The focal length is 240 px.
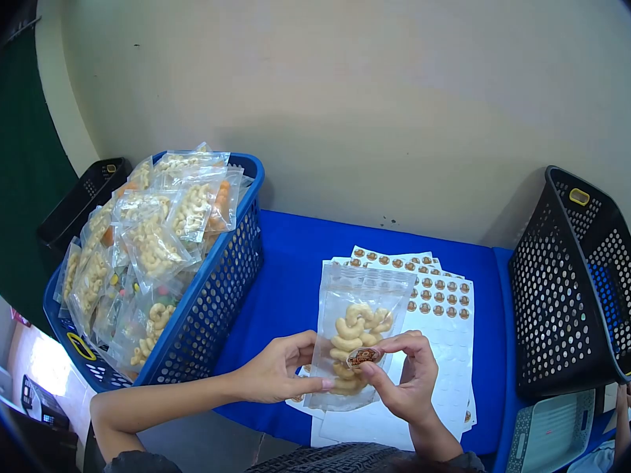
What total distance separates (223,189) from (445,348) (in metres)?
0.61

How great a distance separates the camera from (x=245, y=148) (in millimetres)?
643

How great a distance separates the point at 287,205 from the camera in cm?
77.2

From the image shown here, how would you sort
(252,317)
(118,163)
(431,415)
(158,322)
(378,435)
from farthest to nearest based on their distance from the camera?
(118,163)
(252,317)
(378,435)
(158,322)
(431,415)

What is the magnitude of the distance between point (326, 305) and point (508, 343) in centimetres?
58.4

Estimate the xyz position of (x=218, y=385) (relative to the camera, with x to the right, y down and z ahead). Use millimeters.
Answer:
(-97, 148, 193)

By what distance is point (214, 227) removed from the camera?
378 mm

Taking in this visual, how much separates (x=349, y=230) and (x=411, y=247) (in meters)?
0.20

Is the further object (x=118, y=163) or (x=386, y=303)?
(x=118, y=163)

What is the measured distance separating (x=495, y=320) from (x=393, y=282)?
515 mm

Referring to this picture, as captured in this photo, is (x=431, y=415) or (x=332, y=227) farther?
(x=332, y=227)

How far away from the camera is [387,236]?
73.3 centimetres

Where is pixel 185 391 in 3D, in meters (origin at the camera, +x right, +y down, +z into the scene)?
(-0.136, 0.161, 0.186)

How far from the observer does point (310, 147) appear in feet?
2.00

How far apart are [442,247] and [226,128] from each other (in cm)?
75.1

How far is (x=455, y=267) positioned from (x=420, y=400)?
21.95 inches

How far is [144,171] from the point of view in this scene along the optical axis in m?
0.47

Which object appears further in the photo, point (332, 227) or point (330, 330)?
point (332, 227)

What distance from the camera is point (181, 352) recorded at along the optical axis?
1.023ft

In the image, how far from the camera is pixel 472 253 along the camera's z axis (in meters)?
0.67

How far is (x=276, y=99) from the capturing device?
540 mm

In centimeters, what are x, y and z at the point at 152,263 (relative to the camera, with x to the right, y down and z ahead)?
(-24.3, 4.1, 30.0)

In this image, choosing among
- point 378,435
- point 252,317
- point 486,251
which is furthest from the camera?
point 486,251
